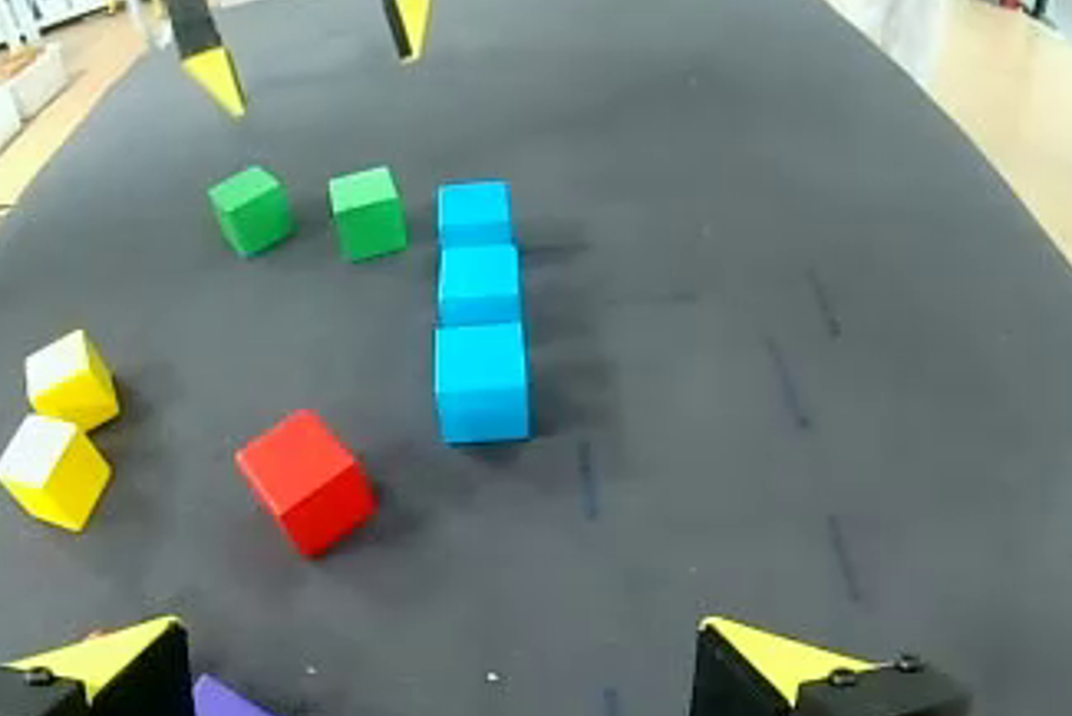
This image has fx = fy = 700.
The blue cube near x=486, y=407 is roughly 0.029 meters across.
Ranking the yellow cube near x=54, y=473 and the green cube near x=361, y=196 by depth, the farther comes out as the green cube.
